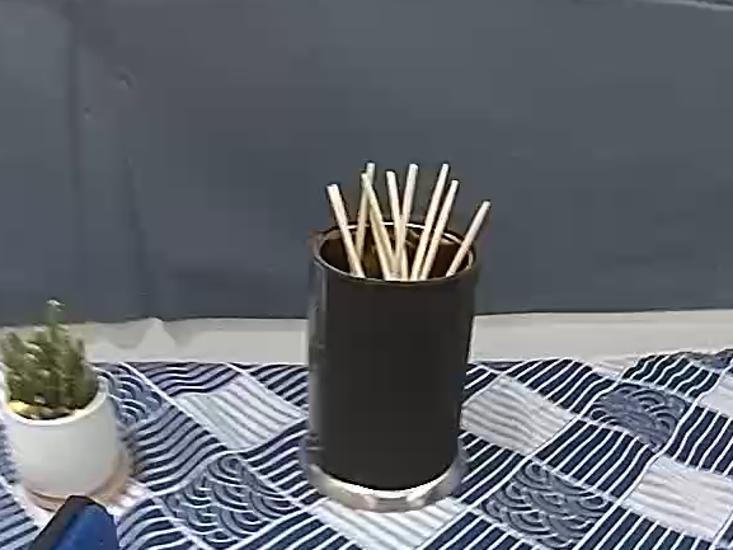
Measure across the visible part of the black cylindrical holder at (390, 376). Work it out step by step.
True span ≈ 9.6 cm
Opposite edges: (310, 367), (464, 375)
Span in pixels = √((464 − 310)² + (375 − 367)²) = 154 px
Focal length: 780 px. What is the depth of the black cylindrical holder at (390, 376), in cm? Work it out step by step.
Distance from the camera = focal length × true span / span in pixels = 780 × 9.6 / 154 = 48.6 cm
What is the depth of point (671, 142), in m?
0.686
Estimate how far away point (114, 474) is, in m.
0.485
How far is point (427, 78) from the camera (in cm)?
62.5
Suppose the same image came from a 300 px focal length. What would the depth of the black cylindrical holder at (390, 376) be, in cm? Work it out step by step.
Distance from the camera = focal length × true span / span in pixels = 300 × 9.6 / 154 = 18.7 cm
